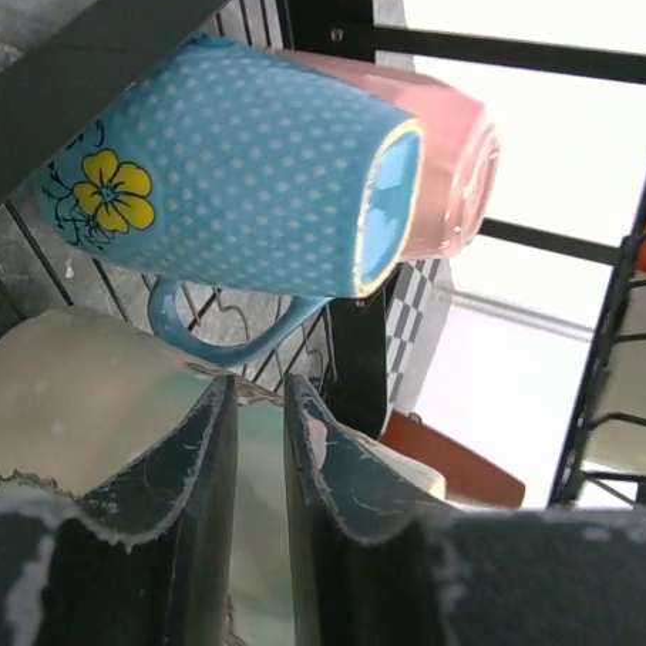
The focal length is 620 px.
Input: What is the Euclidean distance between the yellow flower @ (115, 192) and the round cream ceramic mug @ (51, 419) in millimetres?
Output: 68mm
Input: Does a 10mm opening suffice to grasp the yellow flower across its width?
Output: no
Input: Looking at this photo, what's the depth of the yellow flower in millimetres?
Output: 176mm
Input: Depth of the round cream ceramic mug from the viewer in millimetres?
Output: 177mm
